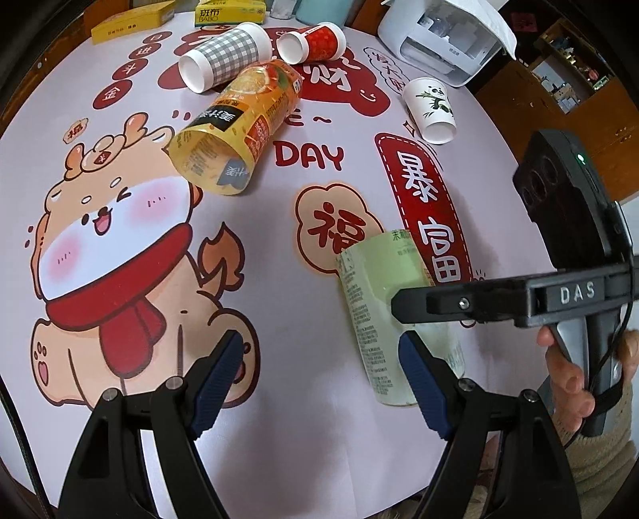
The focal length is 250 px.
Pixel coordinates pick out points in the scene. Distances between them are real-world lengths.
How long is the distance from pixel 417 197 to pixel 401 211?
0.04 meters

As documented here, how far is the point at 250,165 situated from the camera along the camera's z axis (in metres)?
0.14

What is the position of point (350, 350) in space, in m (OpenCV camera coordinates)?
(0.024, 0.058, 0.172)

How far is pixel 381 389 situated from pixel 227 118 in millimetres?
198

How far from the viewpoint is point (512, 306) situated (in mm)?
72

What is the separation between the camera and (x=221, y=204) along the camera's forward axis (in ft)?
0.56

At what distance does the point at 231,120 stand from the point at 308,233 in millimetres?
101

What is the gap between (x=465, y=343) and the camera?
0.21 meters

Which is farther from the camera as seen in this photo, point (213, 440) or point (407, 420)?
point (407, 420)

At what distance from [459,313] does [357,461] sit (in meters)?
0.14

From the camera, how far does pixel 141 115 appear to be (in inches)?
6.40

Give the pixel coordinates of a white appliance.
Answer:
(443,36)

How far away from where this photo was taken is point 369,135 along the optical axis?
24.6 centimetres

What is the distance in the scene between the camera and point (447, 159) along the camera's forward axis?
0.961ft

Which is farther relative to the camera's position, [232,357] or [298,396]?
[298,396]

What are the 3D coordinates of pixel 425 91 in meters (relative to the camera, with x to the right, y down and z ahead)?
(0.146, -0.244, 0.244)

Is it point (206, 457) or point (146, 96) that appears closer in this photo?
point (206, 457)

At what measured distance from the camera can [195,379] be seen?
0.08m
